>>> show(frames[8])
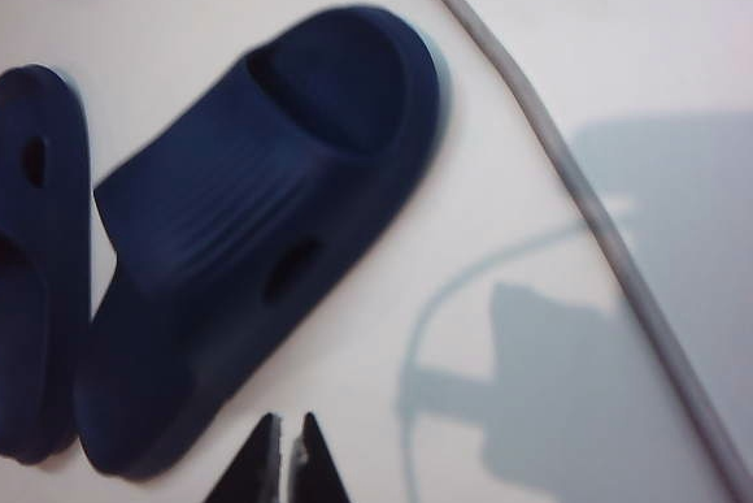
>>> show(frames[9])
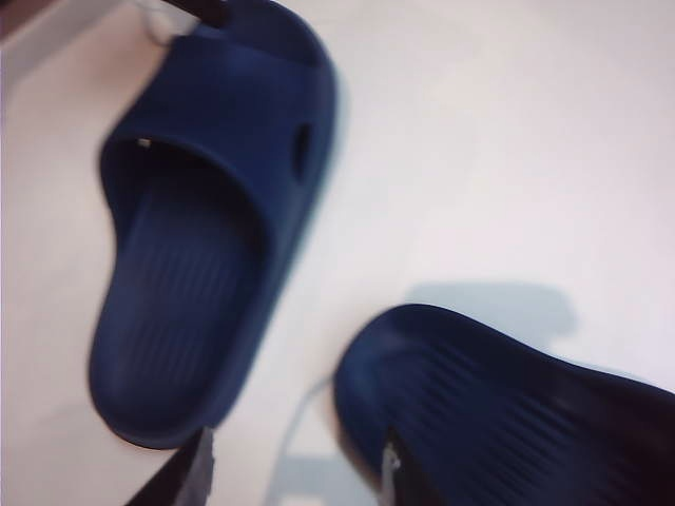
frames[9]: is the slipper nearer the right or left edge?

left

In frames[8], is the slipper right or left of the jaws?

left

